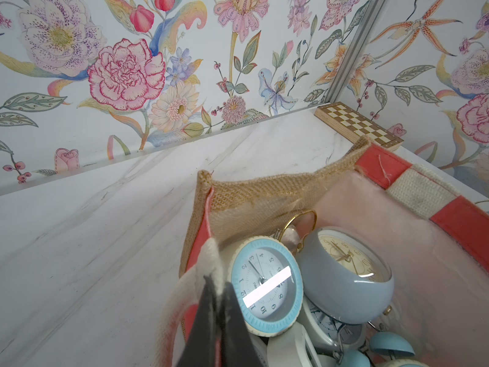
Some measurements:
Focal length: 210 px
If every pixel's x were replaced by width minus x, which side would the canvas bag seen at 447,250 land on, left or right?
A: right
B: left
B
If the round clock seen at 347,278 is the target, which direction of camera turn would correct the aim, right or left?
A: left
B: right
B
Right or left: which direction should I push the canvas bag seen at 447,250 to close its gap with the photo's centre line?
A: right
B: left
B
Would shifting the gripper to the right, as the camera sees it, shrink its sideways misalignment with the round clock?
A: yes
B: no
A
